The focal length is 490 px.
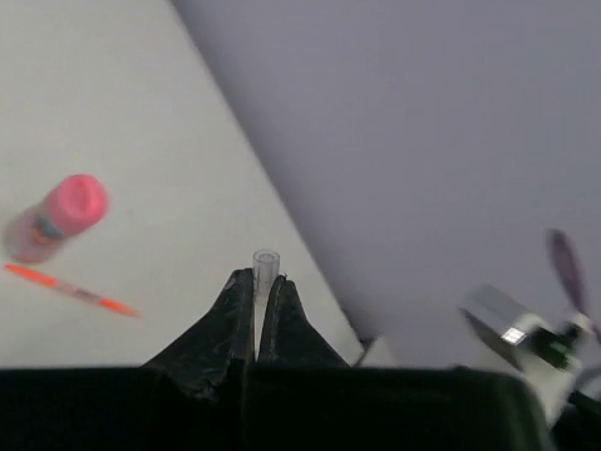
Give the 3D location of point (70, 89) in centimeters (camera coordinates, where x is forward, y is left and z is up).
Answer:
(57.2, 27.1, 16.0)

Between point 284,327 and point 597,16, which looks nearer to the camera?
point 284,327

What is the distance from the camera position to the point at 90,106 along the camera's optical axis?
1.923 feet

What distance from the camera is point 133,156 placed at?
1.998 feet

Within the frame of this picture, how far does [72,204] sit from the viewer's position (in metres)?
0.381

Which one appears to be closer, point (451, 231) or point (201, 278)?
point (201, 278)

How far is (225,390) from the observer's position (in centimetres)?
6.6

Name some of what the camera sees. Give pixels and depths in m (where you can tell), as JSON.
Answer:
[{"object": "pink-capped tube", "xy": [57, 216], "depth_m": 0.377}, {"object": "thin clear-tipped stick", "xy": [264, 261]}]

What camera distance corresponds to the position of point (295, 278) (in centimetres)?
77.3

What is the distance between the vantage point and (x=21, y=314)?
1.449 ft

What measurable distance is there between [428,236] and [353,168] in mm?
152

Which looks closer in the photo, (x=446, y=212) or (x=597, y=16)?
(x=597, y=16)

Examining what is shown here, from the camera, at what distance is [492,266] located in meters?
0.716

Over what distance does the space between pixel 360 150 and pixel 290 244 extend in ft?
0.608

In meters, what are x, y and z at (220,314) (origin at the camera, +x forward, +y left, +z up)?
(0.106, 0.017, -0.019)

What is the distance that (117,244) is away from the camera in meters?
0.546

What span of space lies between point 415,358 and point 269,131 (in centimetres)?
45.1

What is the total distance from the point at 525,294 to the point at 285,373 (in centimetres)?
74.9
